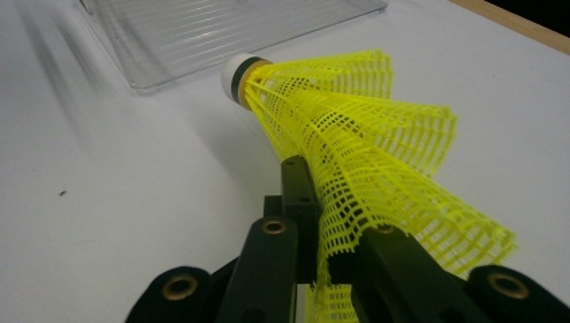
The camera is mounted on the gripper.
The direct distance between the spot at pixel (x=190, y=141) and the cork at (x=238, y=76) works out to 5.8 cm.
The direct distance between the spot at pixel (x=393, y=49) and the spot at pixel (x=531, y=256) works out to 17.9 cm.
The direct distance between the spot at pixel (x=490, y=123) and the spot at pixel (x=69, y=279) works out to 25.2 cm.
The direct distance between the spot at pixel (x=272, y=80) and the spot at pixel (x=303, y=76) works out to 1.4 cm.
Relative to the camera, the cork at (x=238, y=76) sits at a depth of 12.9 cm.
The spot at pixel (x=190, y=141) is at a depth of 16.8 cm.
